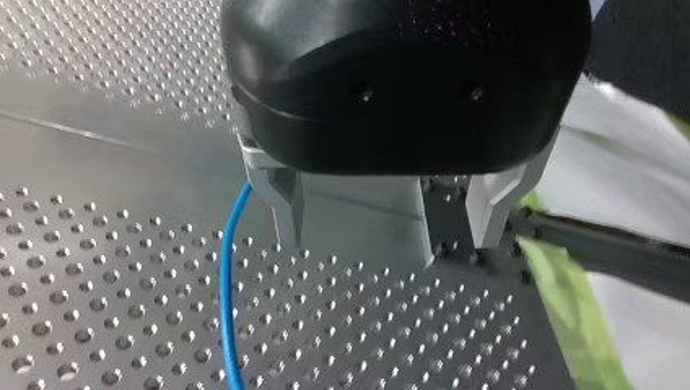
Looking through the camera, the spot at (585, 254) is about 46.8 cm away.
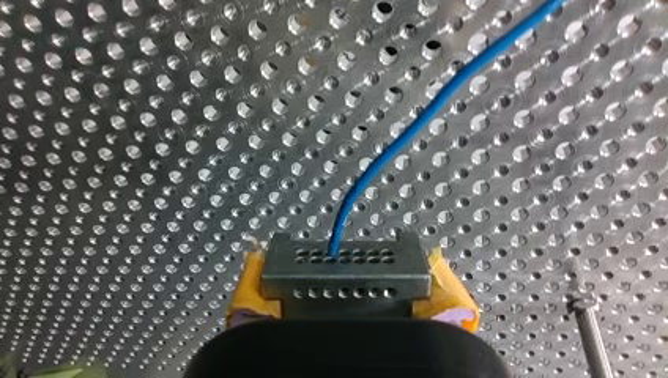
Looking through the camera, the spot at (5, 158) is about 31.2 cm away.
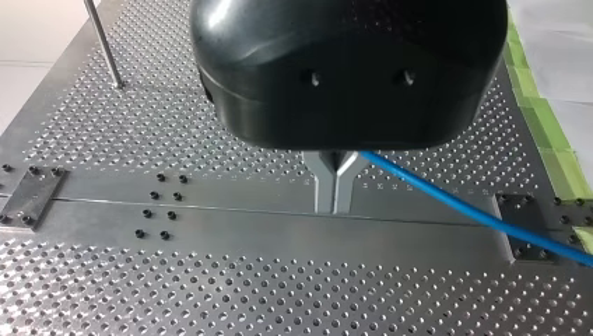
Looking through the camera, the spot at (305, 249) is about 50.8 cm away.
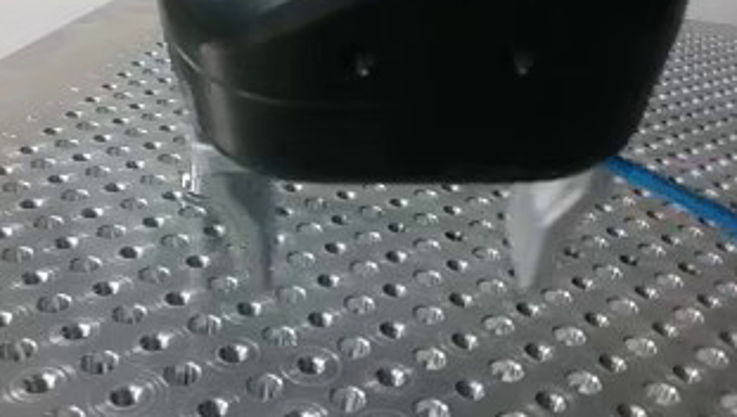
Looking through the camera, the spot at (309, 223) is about 24.5 cm away.
